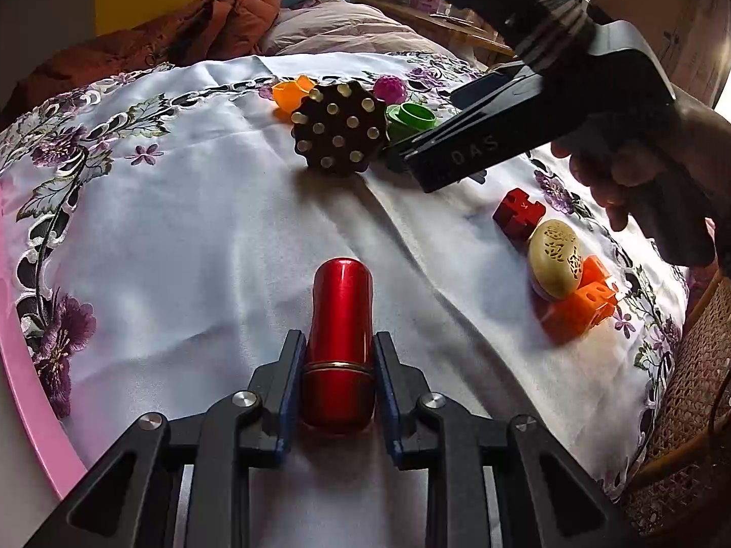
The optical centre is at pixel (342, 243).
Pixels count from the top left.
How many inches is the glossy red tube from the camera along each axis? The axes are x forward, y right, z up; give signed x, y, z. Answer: (4.4, 0.1, -0.7)
